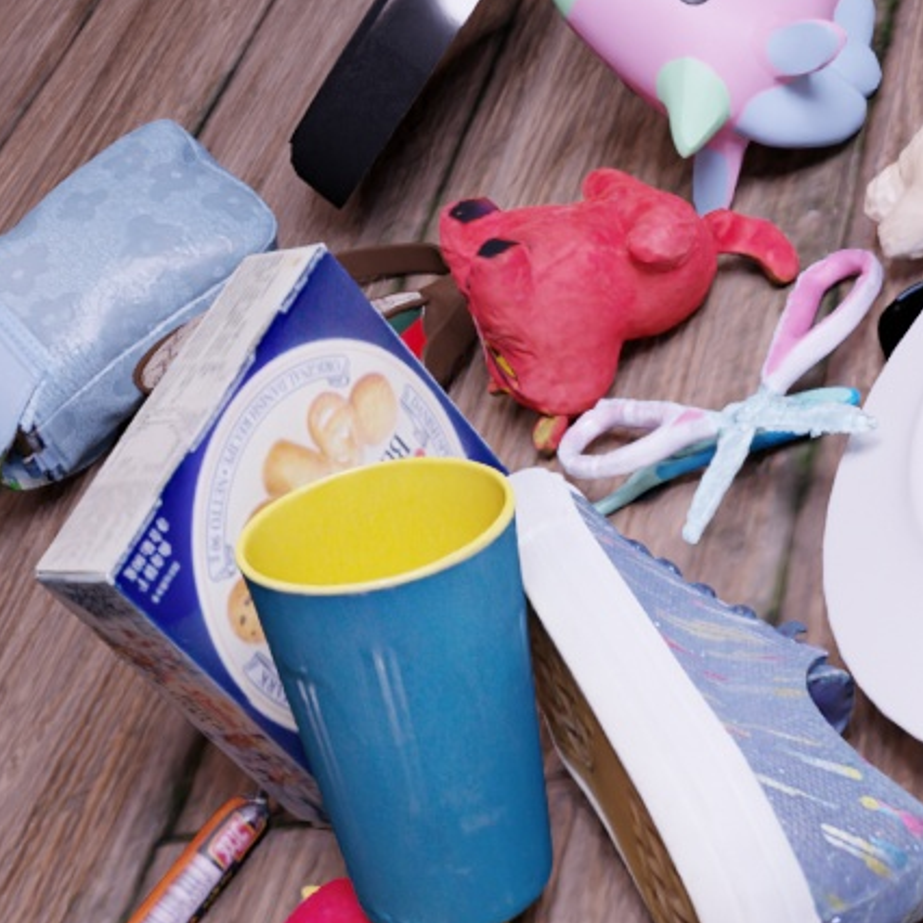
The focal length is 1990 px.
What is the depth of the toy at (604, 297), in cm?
77.0
